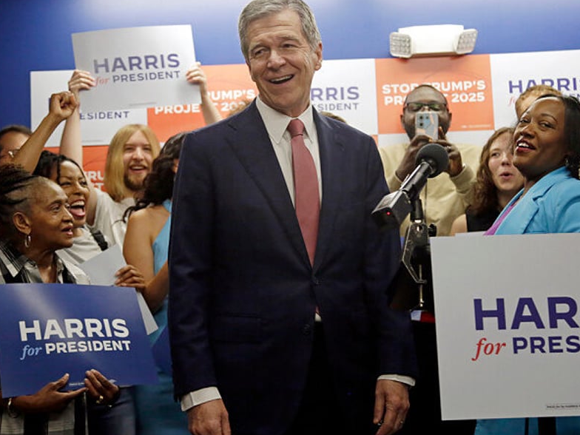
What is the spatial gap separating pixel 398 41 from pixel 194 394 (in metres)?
2.48

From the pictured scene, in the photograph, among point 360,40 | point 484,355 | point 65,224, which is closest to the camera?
point 484,355

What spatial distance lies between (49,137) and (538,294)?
2.62 m

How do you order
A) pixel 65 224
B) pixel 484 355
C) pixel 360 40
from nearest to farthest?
pixel 484 355 < pixel 65 224 < pixel 360 40

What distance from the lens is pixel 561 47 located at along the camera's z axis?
3979mm

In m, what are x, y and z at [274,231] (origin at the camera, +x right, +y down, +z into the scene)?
(-0.05, 0.04, 2.28)

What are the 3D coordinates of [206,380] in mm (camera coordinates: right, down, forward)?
(-238, 463, 2115)

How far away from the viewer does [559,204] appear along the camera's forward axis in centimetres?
259

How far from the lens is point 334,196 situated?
2.34 m

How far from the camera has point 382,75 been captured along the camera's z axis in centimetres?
399

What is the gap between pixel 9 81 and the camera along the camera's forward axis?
4.05 metres

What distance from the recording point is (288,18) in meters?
2.37

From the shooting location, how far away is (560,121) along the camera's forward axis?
2.84m

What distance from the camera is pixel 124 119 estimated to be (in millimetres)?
3982

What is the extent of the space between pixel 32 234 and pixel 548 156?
6.65 feet

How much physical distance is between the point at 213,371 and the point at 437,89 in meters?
2.34

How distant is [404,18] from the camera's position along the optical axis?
4022mm

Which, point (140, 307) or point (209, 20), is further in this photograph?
point (209, 20)

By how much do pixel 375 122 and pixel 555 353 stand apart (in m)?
2.11

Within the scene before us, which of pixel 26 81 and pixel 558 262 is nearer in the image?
pixel 558 262

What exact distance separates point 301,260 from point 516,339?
2.17 feet

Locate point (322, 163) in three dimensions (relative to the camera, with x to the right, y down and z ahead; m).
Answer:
(0.10, -0.17, 2.39)

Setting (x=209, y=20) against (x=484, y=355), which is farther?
(x=209, y=20)
